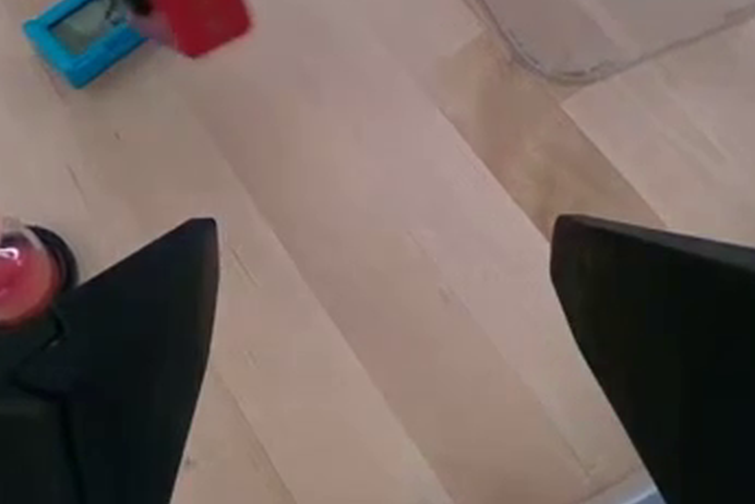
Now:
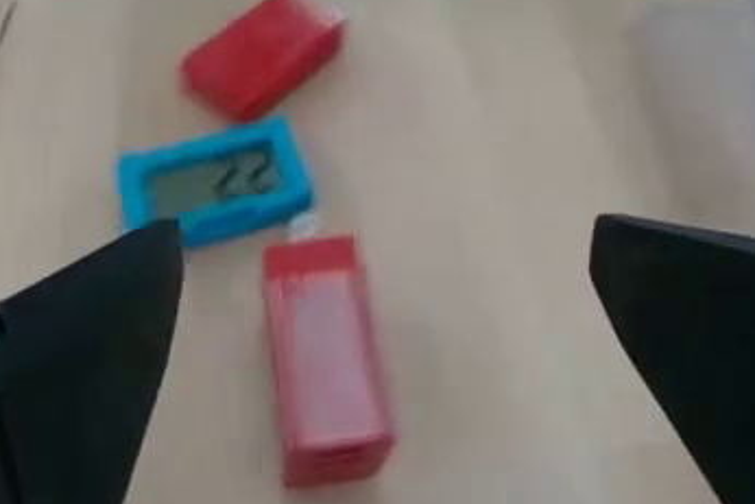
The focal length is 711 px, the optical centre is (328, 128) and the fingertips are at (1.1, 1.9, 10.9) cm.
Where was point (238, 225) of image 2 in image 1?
[134, 38]
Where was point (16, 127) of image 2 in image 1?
out of view
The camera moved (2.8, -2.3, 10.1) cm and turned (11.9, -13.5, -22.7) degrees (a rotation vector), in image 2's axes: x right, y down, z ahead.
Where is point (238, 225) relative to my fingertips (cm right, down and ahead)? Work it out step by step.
In image 1: (134, 38)
Lens distortion: small
With the camera's turn undone = (134, 38) rotated by (-11.9, 13.5, 22.7) degrees = (323, 151)
Disparity in x = 323 - 238 = 85 px
Pixels from centre = 323 - 328 = -5 px
Depth = (focal length * move right - pixels from centre * move ahead) / disparity = (711 * 2.8 - (-5) * 10.1) / 85 = (1990.8 - (-50.5)) / 85 = 2041.3 / 85 = 24.0 cm
Right of the camera = (x - centre x) * depth / focal length = (238 - 328) * 24.0 / 711 = -3.0 cm
Down from the camera = (y - centre y) * depth / focal length = (225 - 128) * 24.0 / 711 = 3.3 cm
Offset = (right, down, depth) - fingertips = (-3.0, 3.3, 24.0) - (1.1, 1.9, 10.9) = (-4.1, 1.4, 13.1) cm
Between the fingers? no
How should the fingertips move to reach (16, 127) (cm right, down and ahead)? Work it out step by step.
In image 1: out of view, so can't triangulate
Depth: about 27.1 cm
Right of the camera = (x - centre x) * depth / focal length = (16 - 328) * 27.1 / 711 = -11.9 cm
Down from the camera = (y - centre y) * depth / focal length = (127 - 128) * 27.1 / 711 = 0.0 cm
Offset = (right, down, depth) - fingertips = (-11.9, 0.0, 27.1) - (1.1, 1.9, 10.9) = (-13.0, -1.9, 16.2) cm
Between the fingers? no
